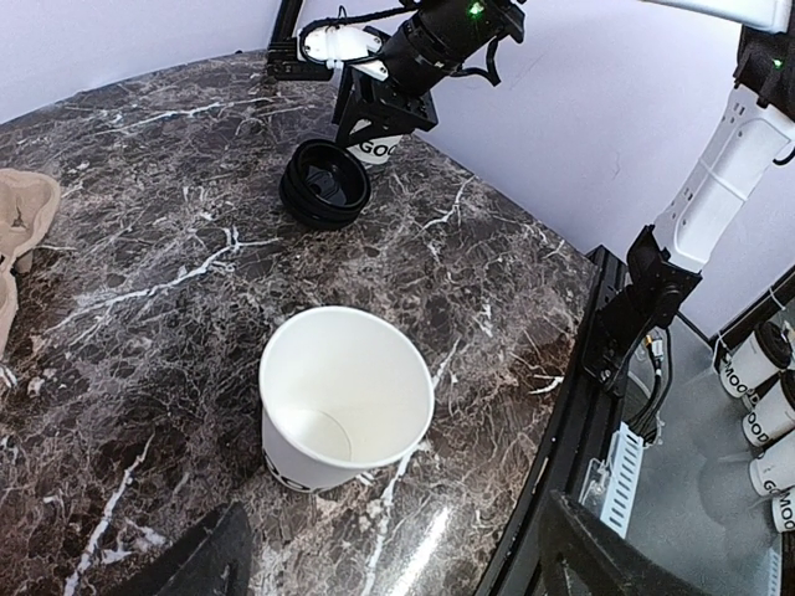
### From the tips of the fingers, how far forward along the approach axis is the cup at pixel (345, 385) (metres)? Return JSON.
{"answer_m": 0.159}

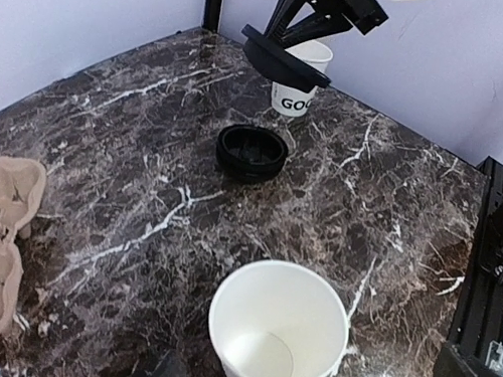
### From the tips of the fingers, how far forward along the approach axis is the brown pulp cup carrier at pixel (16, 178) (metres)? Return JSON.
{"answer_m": 0.216}

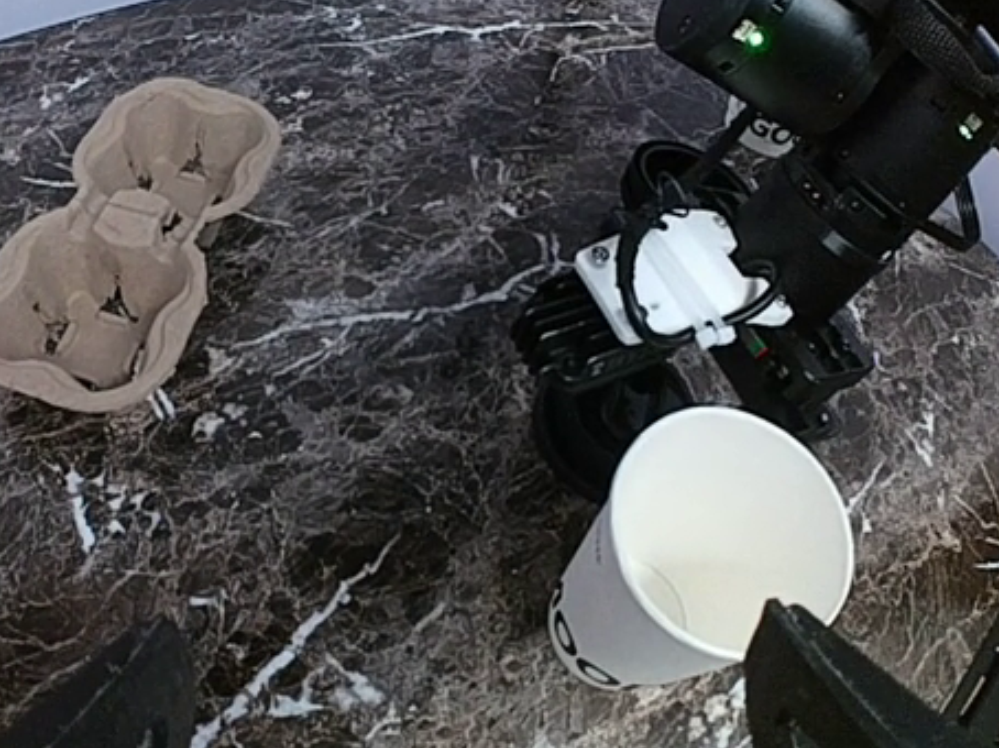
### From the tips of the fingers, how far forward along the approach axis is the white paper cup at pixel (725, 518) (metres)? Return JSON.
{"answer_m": 0.136}

